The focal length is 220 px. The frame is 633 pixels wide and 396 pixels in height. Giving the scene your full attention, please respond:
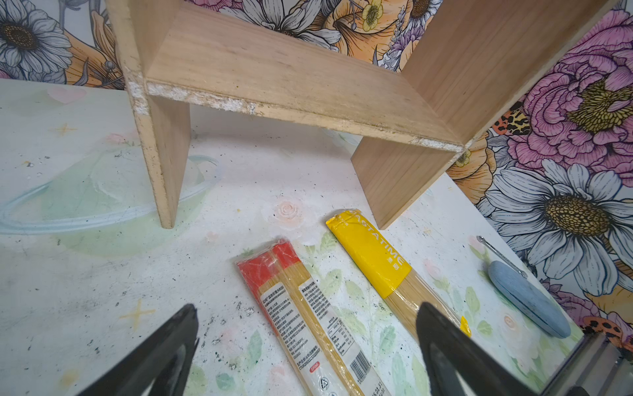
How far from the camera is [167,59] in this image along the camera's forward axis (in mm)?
201

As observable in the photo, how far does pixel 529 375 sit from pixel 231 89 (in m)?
0.605

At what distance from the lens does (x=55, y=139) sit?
35.0 cm

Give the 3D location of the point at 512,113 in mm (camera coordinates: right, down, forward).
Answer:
(560, -197, 607)

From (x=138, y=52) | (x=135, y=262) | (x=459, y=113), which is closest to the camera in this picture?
(x=138, y=52)

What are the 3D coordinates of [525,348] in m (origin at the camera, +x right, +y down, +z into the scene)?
(0.394, 0.267, 0.403)

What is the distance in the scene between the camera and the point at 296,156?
517 mm

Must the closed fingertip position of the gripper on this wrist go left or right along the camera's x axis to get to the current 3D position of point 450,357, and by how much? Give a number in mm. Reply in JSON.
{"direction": "right", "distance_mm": 49}

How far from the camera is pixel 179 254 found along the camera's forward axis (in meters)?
0.309

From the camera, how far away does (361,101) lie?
28.5 cm

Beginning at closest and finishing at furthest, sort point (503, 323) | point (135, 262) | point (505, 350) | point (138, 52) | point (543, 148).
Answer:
point (138, 52) → point (135, 262) → point (505, 350) → point (503, 323) → point (543, 148)

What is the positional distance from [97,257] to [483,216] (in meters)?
0.899

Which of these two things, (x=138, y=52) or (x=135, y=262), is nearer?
(x=138, y=52)

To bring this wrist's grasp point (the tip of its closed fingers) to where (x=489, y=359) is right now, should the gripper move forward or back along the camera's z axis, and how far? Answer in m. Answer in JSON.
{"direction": "back", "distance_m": 0.029}

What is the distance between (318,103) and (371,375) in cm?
31.3

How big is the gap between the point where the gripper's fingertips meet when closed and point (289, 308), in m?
0.215

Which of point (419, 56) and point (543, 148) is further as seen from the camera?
point (543, 148)

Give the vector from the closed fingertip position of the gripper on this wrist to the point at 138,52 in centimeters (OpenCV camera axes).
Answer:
(-12.3, -14.5, 6.8)

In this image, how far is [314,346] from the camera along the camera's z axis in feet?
0.883

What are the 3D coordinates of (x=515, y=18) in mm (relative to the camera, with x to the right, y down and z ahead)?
(242, -188, 259)

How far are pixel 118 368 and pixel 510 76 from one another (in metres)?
0.395

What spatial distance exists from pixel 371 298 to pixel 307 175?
0.256m

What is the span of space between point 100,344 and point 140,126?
0.708 ft

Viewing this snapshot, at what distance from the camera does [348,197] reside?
1.614 ft

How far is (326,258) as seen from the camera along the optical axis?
0.383m

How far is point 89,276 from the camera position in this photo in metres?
0.262

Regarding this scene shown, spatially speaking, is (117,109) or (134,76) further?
(117,109)
